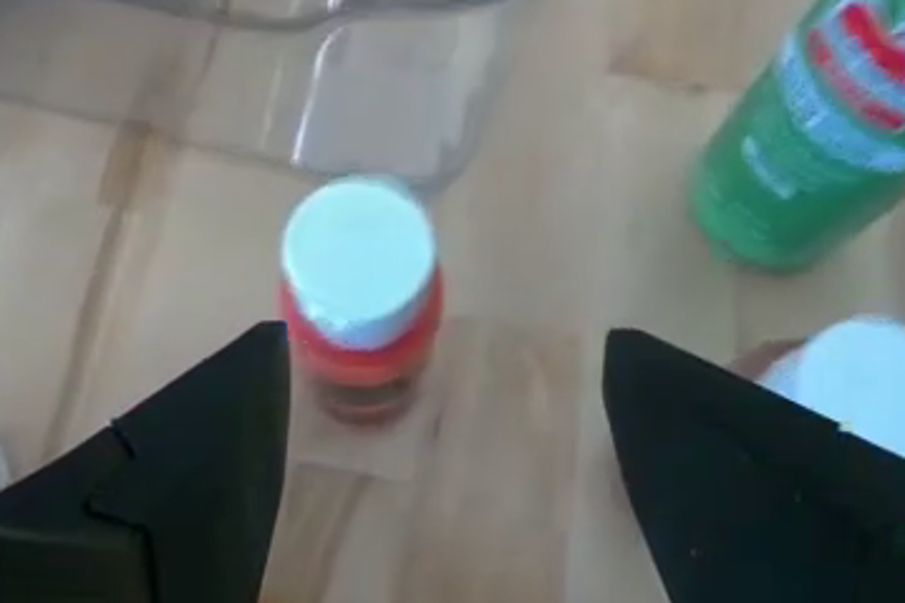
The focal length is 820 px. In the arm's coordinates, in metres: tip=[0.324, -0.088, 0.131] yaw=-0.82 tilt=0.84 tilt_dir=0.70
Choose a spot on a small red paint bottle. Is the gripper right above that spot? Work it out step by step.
Small red paint bottle: at (359, 293)
Where the gripper would land: (388, 505)
Offset right in the picture ≈ -0.012 m
Offset up in the picture ≈ 0.019 m
Picture right, in the arm's axes = (cos(yaw), sin(yaw)) = (cos(-0.82), sin(-0.82)) = (0.682, -0.731)
Picture up, in the arm's axes = (-sin(yaw), cos(yaw)) = (0.731, 0.682)
Move = offset right × picture right + offset up × picture up = -0.012 × (0.682, -0.731) + 0.019 × (0.731, 0.682) = (0.006, 0.022) m
Target = tip + move = (0.324, -0.088) + (0.006, 0.022) = (0.330, -0.066) m
Length of the move = √(0.006² + 0.022²) = 0.023 m
Lined up (within 0.02 m)? 0.023 ≥ 0.02, so no
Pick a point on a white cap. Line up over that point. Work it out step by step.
White cap: at (359, 233)
Where the gripper would land: (388, 505)
Offset right in the picture ≈ -0.012 m
Offset up in the picture ≈ 0.030 m
Picture right, in the arm's axes = (cos(yaw), sin(yaw)) = (cos(-0.82), sin(-0.82)) = (0.682, -0.731)
Picture up, in the arm's axes = (-sin(yaw), cos(yaw)) = (0.731, 0.682)
Move = offset right × picture right + offset up × picture up = -0.012 × (0.682, -0.731) + 0.030 × (0.731, 0.682) = (0.014, 0.029) m
Target = tip + move = (0.324, -0.088) + (0.014, 0.029) = (0.338, -0.059) m
Length of the move = √(0.014² + 0.029²) = 0.032 m
Lined up before the move (within 0.02 m)? 0.032 ≥ 0.02, so no
